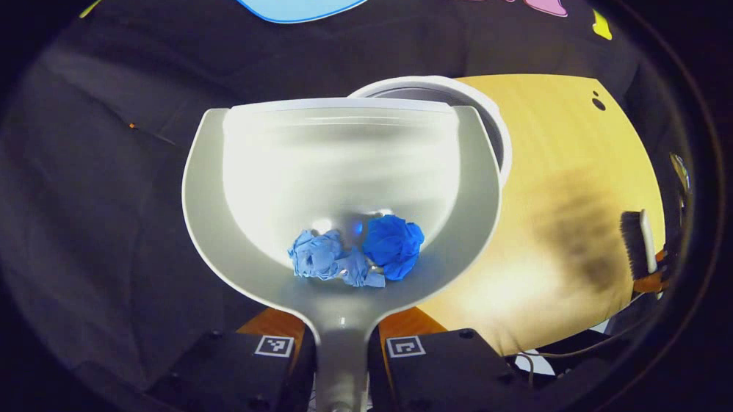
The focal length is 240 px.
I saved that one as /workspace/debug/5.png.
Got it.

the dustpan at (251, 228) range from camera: 5.6 in
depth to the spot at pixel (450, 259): 5.1 in
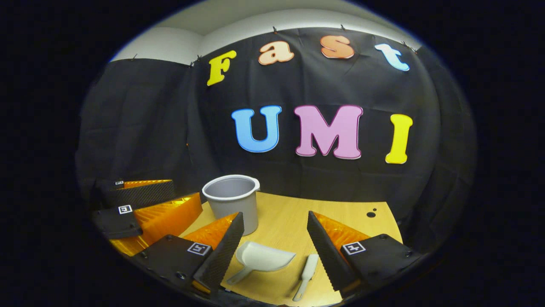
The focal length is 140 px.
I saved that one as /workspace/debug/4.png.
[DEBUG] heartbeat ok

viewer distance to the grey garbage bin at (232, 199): 16.0 in
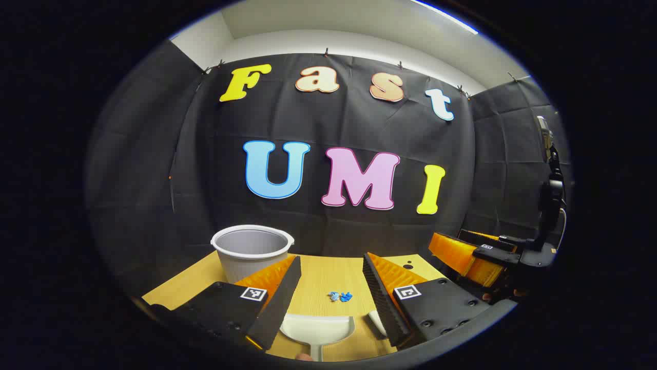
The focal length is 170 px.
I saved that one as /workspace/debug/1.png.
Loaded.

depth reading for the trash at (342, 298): 17.7 in
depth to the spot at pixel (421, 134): 28.4 in
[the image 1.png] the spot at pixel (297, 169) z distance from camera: 28.9 in
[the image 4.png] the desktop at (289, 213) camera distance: 26.4 in
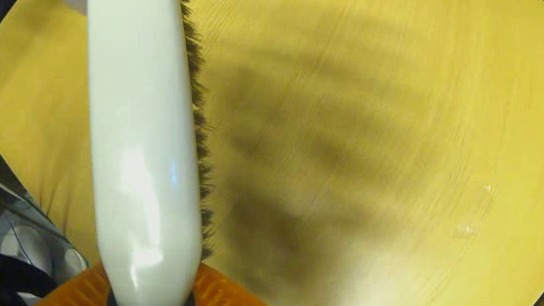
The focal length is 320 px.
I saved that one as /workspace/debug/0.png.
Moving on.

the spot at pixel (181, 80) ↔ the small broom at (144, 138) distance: 1.1 in
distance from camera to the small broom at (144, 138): 3.7 in
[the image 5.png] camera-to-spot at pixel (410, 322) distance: 4.0 in
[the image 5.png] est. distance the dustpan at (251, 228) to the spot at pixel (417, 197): 4.5 in
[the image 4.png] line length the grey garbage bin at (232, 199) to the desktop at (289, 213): 15.5 in
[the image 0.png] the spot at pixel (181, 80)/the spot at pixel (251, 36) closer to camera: the spot at pixel (181, 80)
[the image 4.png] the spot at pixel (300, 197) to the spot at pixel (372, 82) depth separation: 15.3 in
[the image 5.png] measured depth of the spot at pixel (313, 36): 12.9 in
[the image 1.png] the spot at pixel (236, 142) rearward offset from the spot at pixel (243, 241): 8.9 in
